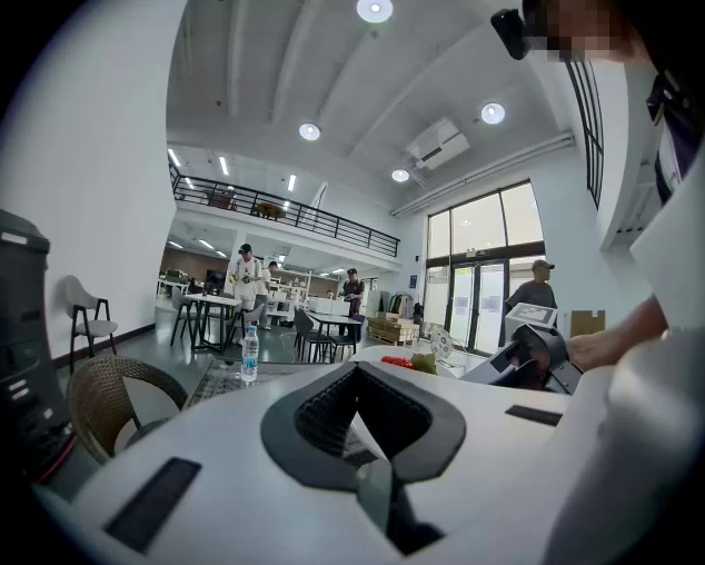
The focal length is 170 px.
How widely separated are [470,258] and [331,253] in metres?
3.567

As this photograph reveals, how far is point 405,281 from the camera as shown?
202.60 inches

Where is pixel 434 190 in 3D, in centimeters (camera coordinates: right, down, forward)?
(228.4, -256.9, 407.0)

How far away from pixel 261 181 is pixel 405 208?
5.172 meters

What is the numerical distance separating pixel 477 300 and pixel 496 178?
298.3 centimetres

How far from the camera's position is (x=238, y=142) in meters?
3.182

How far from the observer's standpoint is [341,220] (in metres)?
4.994

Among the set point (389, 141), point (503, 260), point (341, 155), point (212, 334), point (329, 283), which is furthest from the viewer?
point (329, 283)

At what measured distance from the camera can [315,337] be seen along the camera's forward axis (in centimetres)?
210.7

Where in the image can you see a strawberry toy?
(403, 362)

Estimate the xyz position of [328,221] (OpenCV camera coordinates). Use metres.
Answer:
(-0.704, -1.787, 4.741)

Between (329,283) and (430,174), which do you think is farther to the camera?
(329,283)

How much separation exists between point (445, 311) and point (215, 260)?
27.732 ft

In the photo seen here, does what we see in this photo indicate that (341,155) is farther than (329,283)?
No

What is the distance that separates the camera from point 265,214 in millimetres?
4074

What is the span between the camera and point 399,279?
5.392 meters

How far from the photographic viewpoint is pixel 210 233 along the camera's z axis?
357.0 cm

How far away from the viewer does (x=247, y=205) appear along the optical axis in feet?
12.290
